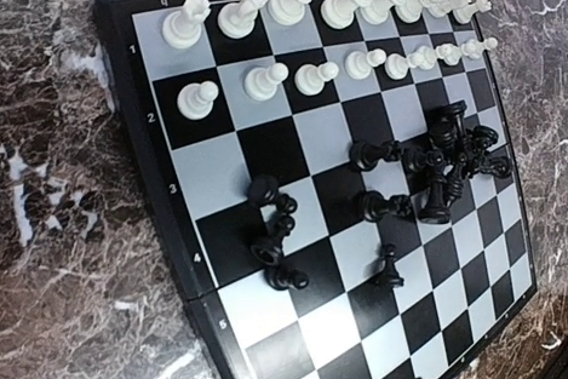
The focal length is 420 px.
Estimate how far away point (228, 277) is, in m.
0.182
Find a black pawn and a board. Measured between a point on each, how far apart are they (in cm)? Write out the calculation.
Black pawn: at (390, 277), depth: about 21.6 cm
Board: at (320, 360), depth: about 20.5 cm
Difference in the image plane: about 5.6 cm
Depth difference = 21.6 - 20.5 = 1.1 cm
Straight-line distance = sqrt(difference in the image plane^2 + depth difference^2) = sqrt(5.6^2 + 1.1^2) = 5.7 cm
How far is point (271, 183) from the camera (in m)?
0.181
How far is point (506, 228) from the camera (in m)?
0.304
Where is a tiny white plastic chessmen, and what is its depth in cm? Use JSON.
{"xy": [196, 98], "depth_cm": 16.4}
